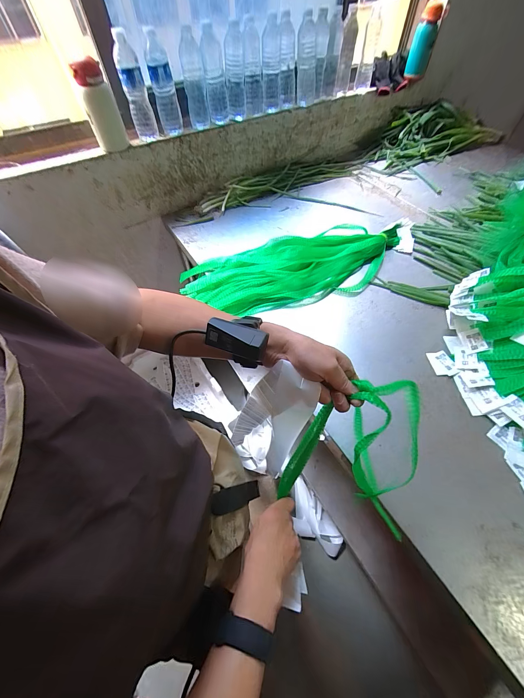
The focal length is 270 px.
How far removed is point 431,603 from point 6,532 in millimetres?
1130

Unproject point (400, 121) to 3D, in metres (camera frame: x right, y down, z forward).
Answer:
(0.626, -1.027, 1.238)

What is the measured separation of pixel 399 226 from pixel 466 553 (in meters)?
0.849

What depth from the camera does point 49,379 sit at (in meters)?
0.183

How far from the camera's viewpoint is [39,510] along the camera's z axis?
0.493 ft

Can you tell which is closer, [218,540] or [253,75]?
[218,540]

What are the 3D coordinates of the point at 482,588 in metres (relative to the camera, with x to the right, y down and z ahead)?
(0.329, 0.358, 0.410)

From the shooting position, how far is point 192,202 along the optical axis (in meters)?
1.068

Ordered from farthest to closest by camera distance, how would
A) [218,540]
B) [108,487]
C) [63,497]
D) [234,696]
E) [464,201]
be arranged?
1. [464,201]
2. [218,540]
3. [234,696]
4. [108,487]
5. [63,497]

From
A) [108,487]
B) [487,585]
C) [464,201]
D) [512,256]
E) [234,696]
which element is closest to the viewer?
[108,487]

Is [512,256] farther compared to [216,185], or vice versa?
[216,185]

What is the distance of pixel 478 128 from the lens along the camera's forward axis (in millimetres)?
1282

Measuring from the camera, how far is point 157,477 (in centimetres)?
23.7

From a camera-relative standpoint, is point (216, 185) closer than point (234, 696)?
No

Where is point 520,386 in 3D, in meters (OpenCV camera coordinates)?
(0.506, 0.074, 0.539)

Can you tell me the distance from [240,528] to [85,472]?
279 millimetres

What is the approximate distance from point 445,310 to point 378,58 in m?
1.183

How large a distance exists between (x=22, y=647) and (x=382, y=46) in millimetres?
1741

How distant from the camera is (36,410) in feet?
0.536

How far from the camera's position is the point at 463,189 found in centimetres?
109.0

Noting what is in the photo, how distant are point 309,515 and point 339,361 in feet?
3.603

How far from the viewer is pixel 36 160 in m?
0.795

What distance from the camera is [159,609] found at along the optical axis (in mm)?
214
